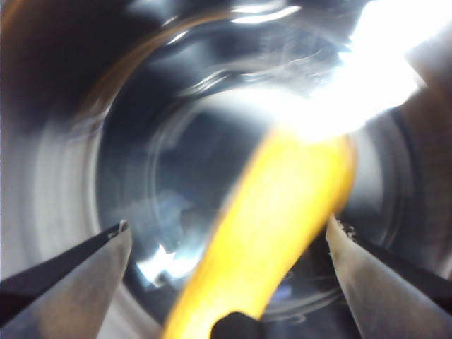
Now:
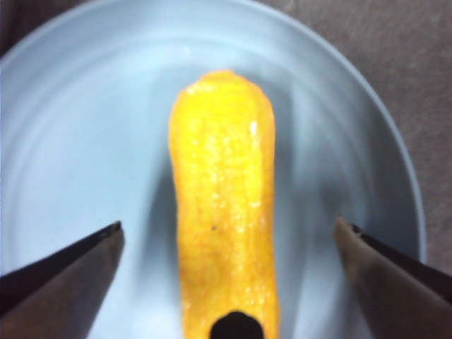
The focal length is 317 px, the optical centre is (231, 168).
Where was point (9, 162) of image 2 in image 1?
out of view
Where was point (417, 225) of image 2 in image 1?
out of view
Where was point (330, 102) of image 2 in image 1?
out of view
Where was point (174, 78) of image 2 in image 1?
out of view
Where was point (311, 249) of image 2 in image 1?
out of view
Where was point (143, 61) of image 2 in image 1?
out of view
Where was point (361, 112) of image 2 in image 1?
out of view
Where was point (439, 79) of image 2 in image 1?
out of view
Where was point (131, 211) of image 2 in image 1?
out of view
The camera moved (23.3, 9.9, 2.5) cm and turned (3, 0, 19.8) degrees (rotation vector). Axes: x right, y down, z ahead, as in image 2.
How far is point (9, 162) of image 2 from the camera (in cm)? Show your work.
Same point in image 1: out of view, so can't triangulate
Depth: about 15.2 cm
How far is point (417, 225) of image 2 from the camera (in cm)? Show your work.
Same point in image 1: out of view, so can't triangulate
Depth: about 11.7 cm
